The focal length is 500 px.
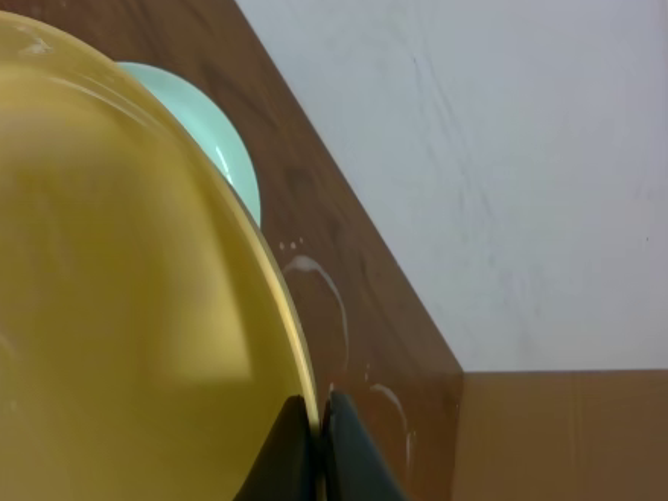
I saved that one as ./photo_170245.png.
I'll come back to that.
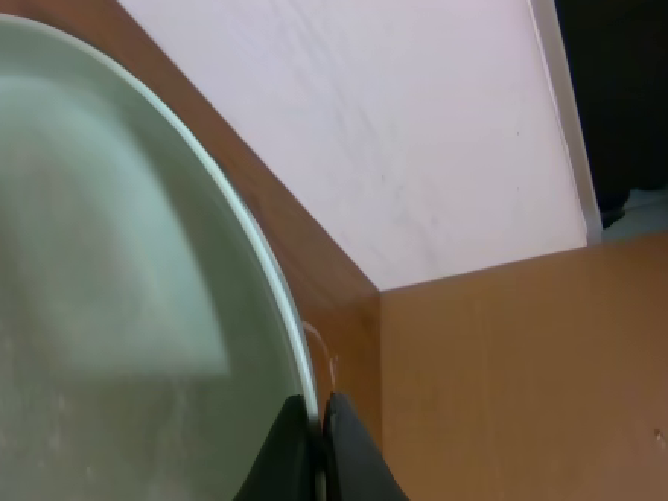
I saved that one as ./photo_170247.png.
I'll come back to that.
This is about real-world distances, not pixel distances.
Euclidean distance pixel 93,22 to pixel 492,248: 0.645 metres
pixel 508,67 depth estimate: 0.559 metres
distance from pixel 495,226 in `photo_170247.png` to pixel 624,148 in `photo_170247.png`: 0.196 metres
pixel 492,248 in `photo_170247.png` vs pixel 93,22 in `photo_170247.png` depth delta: 0.368 metres
